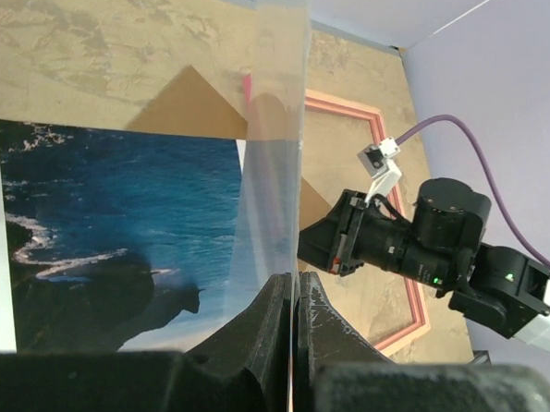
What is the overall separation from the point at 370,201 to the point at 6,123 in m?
0.375

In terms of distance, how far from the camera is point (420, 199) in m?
0.381

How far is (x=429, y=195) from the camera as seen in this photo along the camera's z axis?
1.243 feet

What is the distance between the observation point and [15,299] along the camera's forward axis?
0.380 meters

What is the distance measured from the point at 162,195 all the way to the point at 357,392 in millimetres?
474

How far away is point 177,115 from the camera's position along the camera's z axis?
52.1 centimetres

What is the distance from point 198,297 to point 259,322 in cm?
40.3

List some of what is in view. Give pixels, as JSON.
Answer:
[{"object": "clear sheet", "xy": [278, 172]}]

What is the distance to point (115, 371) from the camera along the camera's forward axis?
0.035 metres

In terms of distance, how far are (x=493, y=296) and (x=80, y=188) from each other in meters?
0.432

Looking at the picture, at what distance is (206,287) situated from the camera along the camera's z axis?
48.9 centimetres

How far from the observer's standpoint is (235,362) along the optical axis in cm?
7.2

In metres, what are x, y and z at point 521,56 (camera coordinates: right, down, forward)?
(0.490, -0.297, 0.739)

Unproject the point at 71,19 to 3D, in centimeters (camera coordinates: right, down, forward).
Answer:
(-22.7, -20.9, 47.3)

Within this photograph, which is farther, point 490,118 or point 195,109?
point 490,118

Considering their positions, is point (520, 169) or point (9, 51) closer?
point (9, 51)

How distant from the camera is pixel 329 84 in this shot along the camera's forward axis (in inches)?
28.56

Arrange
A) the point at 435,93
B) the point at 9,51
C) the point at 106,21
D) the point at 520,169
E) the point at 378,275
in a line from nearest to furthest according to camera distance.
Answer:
the point at 9,51
the point at 106,21
the point at 378,275
the point at 520,169
the point at 435,93
